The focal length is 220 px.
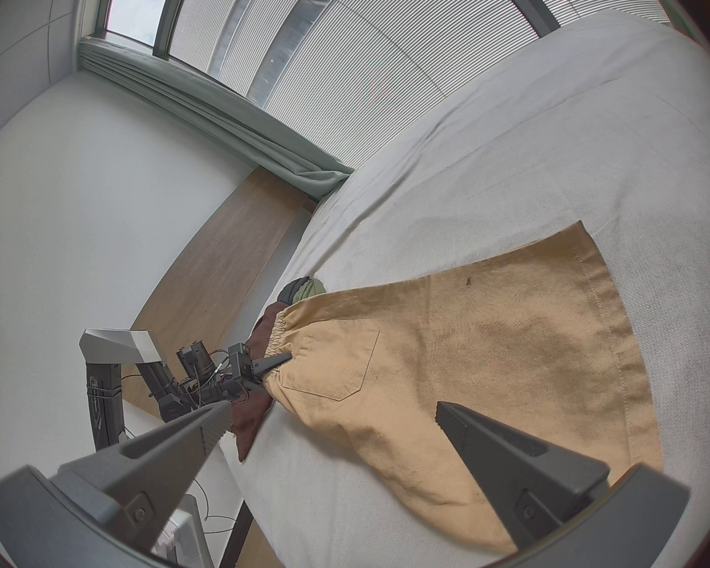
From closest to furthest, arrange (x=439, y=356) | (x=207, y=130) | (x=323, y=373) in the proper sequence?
(x=439, y=356)
(x=323, y=373)
(x=207, y=130)

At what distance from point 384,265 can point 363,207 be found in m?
0.348

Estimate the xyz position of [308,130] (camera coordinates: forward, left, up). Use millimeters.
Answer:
(1109, 247, 881)

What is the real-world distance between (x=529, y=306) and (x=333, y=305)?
270mm

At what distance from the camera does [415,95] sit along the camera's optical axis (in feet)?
2.875

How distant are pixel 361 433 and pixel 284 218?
127.6 cm

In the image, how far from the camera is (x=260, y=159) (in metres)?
1.152

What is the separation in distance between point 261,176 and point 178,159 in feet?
1.726

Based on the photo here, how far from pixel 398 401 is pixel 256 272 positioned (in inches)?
40.24

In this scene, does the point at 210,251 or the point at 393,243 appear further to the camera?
the point at 210,251

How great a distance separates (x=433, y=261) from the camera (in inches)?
12.68

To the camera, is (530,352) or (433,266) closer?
(530,352)

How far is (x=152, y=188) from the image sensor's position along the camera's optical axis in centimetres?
83.7

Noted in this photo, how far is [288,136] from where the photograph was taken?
107.9 cm

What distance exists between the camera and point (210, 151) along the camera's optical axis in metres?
1.101

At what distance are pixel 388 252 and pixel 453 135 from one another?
1.279 feet

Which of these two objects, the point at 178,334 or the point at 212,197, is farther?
the point at 212,197

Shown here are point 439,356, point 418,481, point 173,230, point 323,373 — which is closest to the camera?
point 418,481

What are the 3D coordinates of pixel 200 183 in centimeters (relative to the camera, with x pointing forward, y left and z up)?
(102.0, 85.9, 58.4)

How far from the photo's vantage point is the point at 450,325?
0.229m

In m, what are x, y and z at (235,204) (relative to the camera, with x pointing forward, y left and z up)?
(1.093, 0.659, 0.449)

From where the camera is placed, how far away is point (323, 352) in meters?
0.328

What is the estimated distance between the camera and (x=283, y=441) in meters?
0.338
